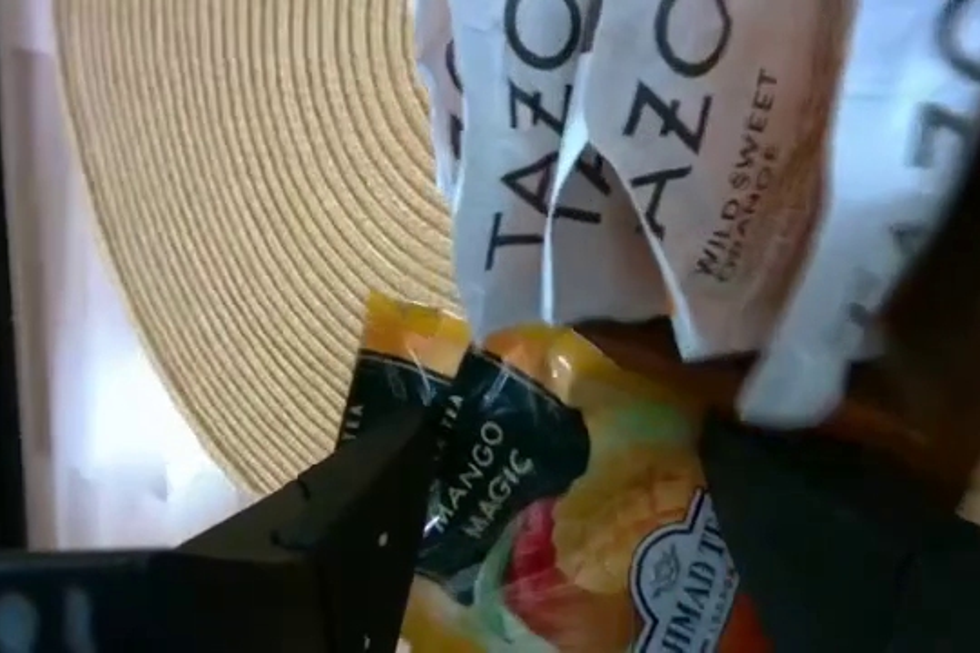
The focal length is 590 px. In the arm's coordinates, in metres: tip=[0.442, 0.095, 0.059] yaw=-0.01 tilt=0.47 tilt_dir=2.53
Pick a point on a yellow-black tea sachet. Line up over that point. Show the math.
Yellow-black tea sachet: pixel (534, 499)
Spot straight below the gripper: (574, 435)
Offset right in the image ≈ -0.006 m
Offset up in the image ≈ -0.011 m
Image right, in the arm's axes = (cos(yaw), sin(yaw)) = (cos(-0.01), sin(-0.01)) = (1.000, -0.010)
Image up, in the arm's axes = (-sin(yaw), cos(yaw)) = (0.010, 1.000)
Move = offset right * image right + offset up * image up = -0.006 * (1.000, -0.010) + (-0.011) * (0.010, 1.000) = (-0.006, -0.011) m
Target = tip + move = (0.442, 0.095) + (-0.006, -0.011) = (0.436, 0.084) m
Length of the move = sqrt((-0.006)^2 + (-0.011)^2) = 0.013 m
Lined up before the move (within 0.02 m)? 0.013 < 0.02, so yes
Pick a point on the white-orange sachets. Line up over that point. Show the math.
White-orange sachets: pixel (697, 164)
Spot straight below the gripper: (574, 435)
Offset right in the image ≈ 0.025 m
Offset up in the image ≈ 0.042 m
Image right, in the arm's axes = (cos(yaw), sin(yaw)) = (cos(-0.01), sin(-0.01)) = (1.000, -0.010)
Image up, in the arm's axes = (-sin(yaw), cos(yaw)) = (0.010, 1.000)
Move = offset right * image right + offset up * image up = 0.025 * (1.000, -0.010) + 0.042 * (0.010, 1.000) = (0.025, 0.042) m
Target = tip + move = (0.442, 0.095) + (0.025, 0.042) = (0.467, 0.137) m
Length of the move = sqrt(0.025^2 + 0.042^2) = 0.049 m
Lined up before the move (within 0.02 m)? 0.049 >= 0.02, so no
